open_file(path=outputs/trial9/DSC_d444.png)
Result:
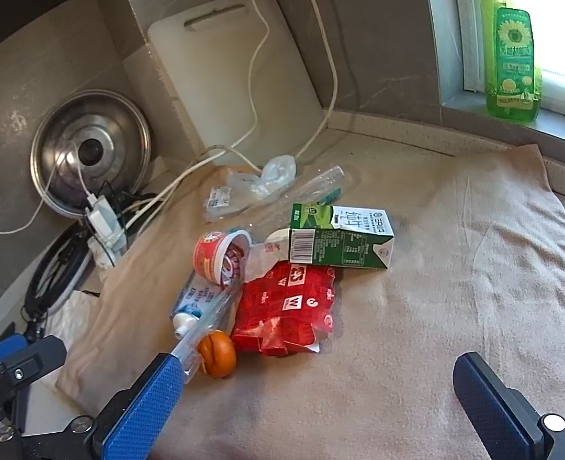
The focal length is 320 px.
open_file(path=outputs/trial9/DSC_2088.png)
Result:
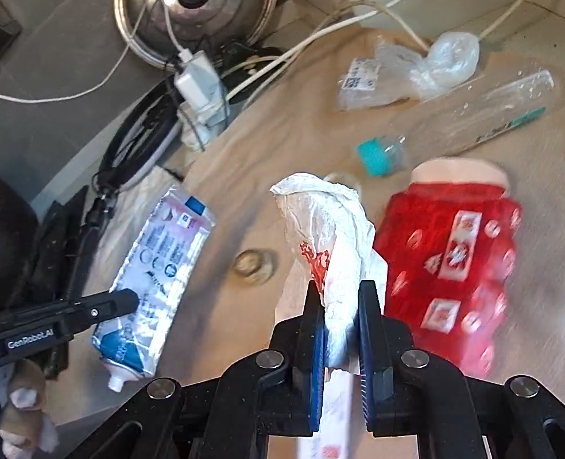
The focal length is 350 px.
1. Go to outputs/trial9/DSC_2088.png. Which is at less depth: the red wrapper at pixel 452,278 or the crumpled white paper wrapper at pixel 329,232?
the crumpled white paper wrapper
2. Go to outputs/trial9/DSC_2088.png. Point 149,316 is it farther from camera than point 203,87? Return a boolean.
false
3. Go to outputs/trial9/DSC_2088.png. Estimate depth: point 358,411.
7.9 inches
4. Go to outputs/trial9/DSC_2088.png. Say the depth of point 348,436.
7.6 inches
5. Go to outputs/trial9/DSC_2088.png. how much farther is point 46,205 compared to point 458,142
18.9 inches
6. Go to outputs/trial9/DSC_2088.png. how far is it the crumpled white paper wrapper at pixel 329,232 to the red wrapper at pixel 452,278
4.9 inches
